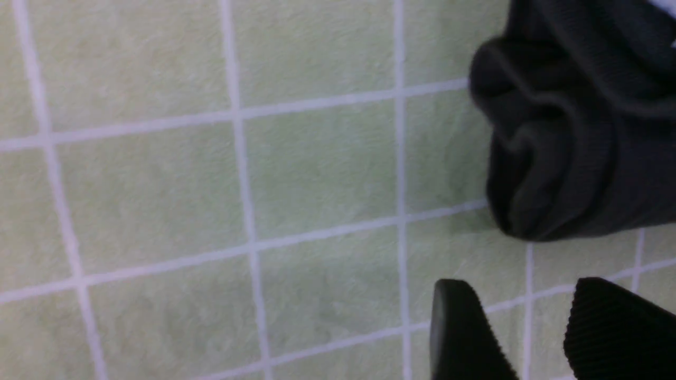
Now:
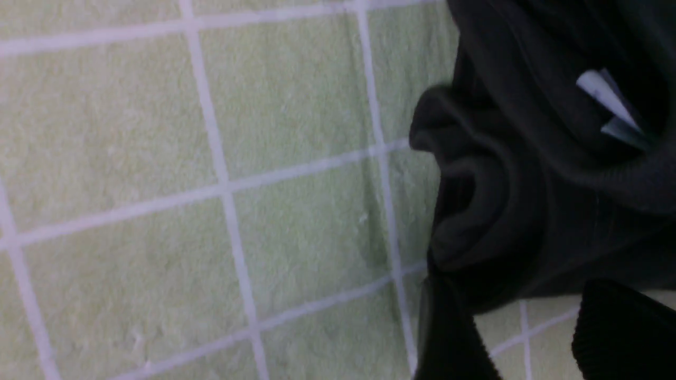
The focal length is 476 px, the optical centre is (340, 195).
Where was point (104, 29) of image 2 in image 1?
[354, 225]
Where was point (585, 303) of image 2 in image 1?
on the gripper
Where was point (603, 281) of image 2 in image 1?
on the gripper
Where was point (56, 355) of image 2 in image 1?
out of view
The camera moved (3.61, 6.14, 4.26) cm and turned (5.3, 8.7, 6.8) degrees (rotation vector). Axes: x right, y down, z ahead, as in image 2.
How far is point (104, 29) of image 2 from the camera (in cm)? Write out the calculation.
Same point in image 1: (354, 225)
Lens distortion: small
With the camera's turn undone = (354, 225) rotated by (-5.3, -8.7, -6.8) degrees = (287, 272)
Shift in y = 272 - 29 = 243 px
Pixels from centre = 272 - 195 = 77 px
Depth = (focal length * move down - pixels from centre * move ahead) / shift = (476 * 6.14 - 77 * 4.26) / 243 = (2922.64 - 328.02) / 243 = 2594.62 / 243 = 10.7 cm
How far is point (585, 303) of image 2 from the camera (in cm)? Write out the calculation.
Same point in image 1: it moves with the camera, so can't triangulate
Depth ≈ 11.2 cm
